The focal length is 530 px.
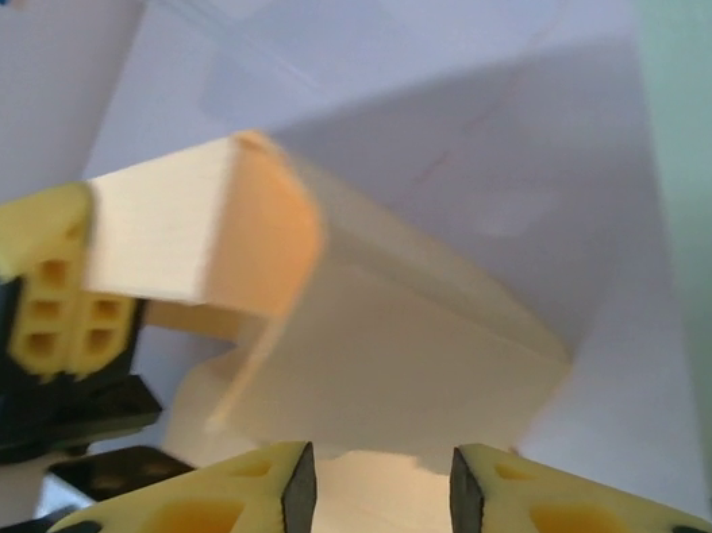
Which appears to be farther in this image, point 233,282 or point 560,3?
point 560,3

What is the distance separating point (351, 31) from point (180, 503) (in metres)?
0.276

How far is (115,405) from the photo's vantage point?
21.7 cm

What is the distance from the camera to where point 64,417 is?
0.650 feet

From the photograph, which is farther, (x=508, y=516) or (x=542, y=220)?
(x=542, y=220)

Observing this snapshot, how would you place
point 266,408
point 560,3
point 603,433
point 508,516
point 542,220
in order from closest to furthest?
point 508,516
point 266,408
point 603,433
point 542,220
point 560,3

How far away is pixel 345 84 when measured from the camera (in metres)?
0.282

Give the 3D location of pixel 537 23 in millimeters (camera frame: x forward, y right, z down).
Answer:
(196, 68, -91)

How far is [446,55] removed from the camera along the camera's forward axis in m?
0.229

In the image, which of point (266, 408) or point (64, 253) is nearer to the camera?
point (266, 408)

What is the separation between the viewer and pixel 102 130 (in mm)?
669

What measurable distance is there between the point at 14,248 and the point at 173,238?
2.95 inches

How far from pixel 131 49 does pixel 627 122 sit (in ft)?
2.268

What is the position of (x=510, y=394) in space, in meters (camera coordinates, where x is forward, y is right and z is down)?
(0.142, 0.042, 0.035)

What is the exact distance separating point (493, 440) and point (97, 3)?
0.784m

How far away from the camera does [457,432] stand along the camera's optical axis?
5.63 inches

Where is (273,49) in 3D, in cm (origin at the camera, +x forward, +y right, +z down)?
(36.2, -5.5, -14.7)

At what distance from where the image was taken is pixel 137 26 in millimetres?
744

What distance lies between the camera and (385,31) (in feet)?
0.883

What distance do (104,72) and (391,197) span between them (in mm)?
652

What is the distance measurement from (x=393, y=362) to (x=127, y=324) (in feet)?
0.423

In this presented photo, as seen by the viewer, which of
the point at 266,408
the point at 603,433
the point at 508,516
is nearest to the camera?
the point at 508,516

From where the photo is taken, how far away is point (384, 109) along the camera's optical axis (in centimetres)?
25.0
